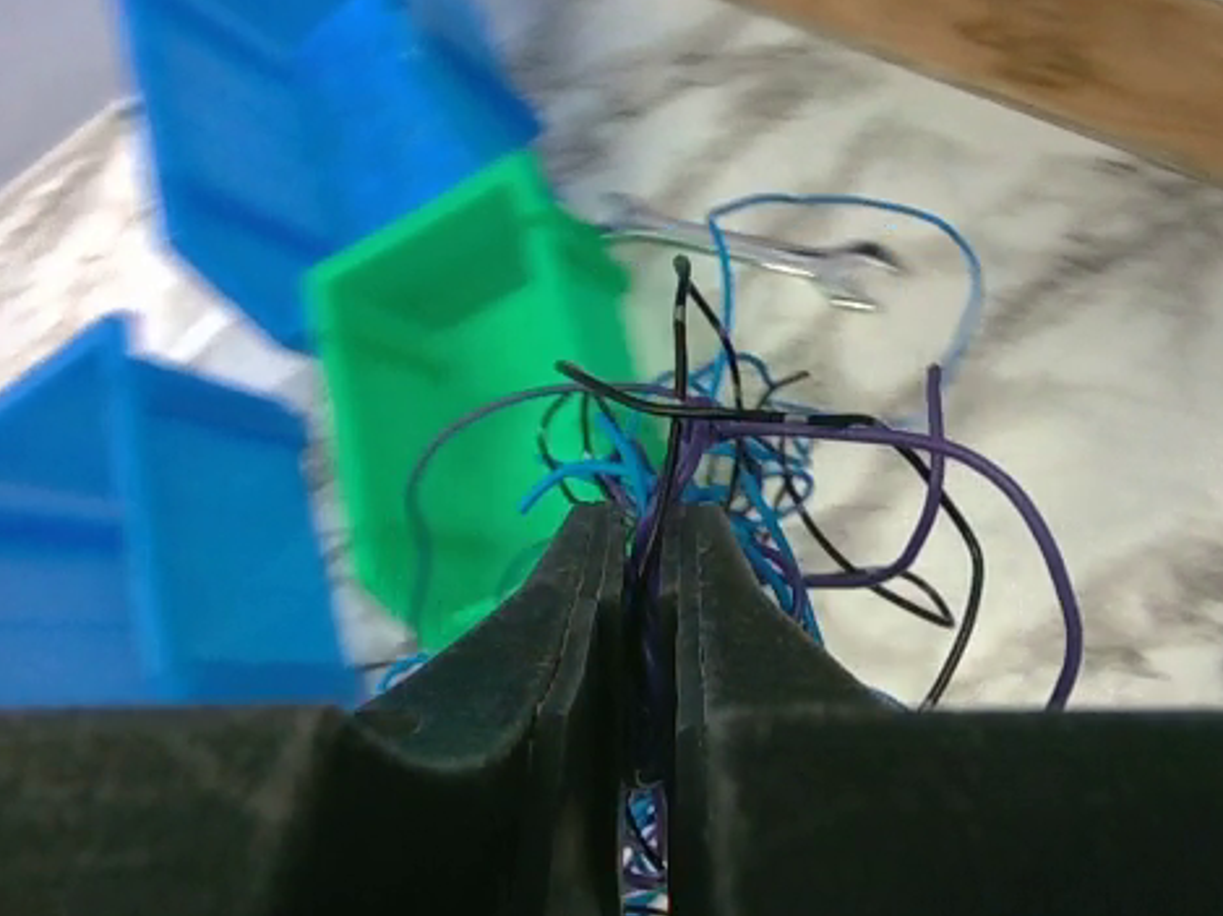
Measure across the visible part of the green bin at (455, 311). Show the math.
Actual size ~ 13.2 cm
Edge pixels: (339, 479), (619, 318)
Apparent size = sqrt((619 - 339)**2 + (479 - 318)**2) = 323 px
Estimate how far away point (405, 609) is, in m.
0.406
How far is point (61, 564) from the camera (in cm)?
52.4
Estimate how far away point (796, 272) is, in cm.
43.4
